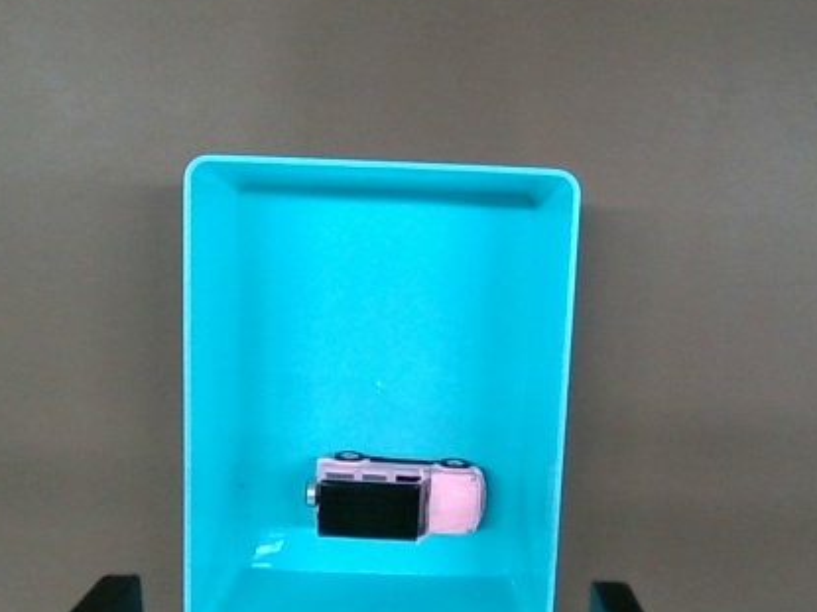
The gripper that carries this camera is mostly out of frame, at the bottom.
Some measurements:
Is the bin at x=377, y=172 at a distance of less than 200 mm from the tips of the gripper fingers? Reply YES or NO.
NO

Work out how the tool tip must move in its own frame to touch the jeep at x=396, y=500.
left: 4 mm, down: 110 mm, forward: 363 mm

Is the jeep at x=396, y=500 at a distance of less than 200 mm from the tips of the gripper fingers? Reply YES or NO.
NO

